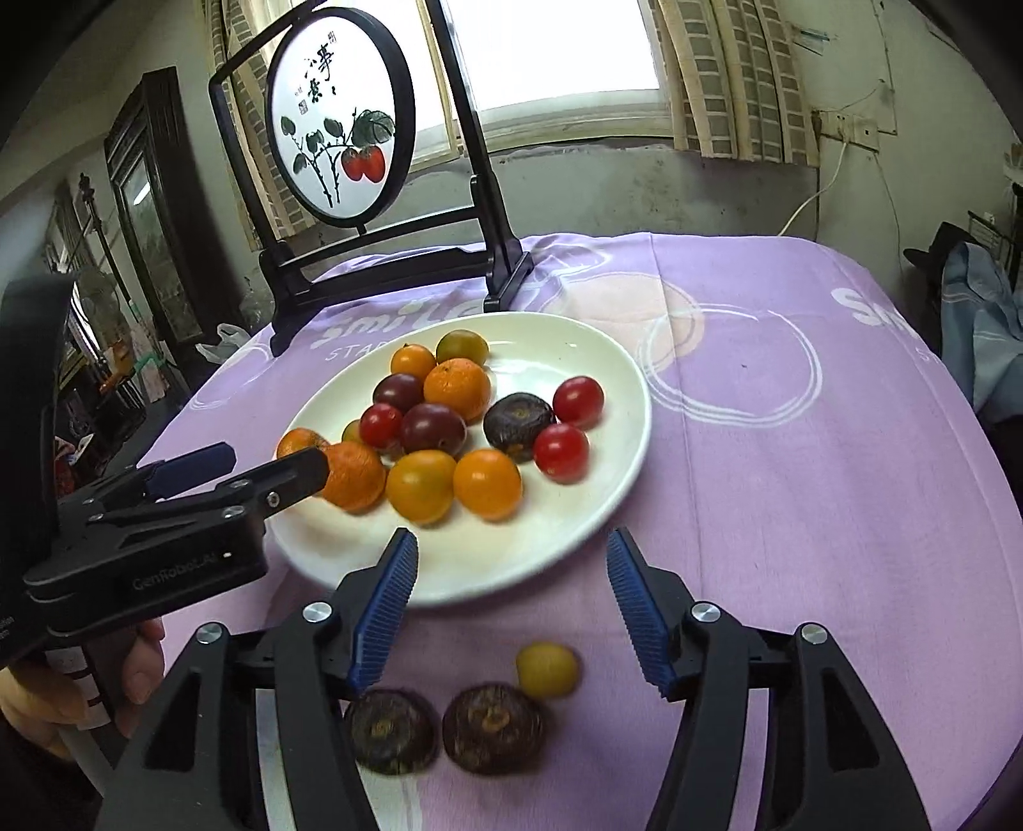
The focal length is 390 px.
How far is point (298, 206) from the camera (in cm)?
91.9
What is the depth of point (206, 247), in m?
1.072
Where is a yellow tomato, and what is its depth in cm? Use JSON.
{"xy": [547, 668], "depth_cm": 13.6}
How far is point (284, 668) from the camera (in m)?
0.056
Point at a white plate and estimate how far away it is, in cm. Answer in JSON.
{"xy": [575, 357], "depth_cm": 28.4}
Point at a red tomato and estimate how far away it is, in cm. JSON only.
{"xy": [381, 425], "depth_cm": 23.6}
